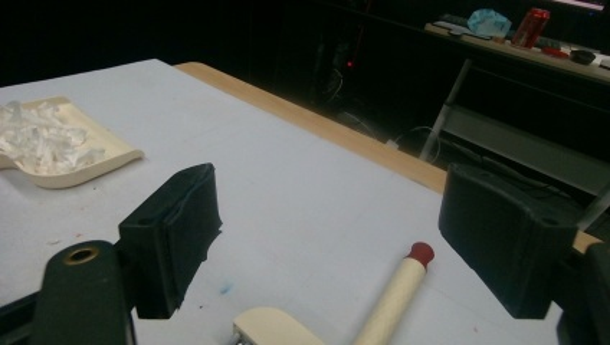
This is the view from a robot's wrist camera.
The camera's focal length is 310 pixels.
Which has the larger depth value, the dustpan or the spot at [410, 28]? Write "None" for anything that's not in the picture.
the spot at [410, 28]
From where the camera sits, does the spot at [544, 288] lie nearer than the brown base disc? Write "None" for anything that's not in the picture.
None
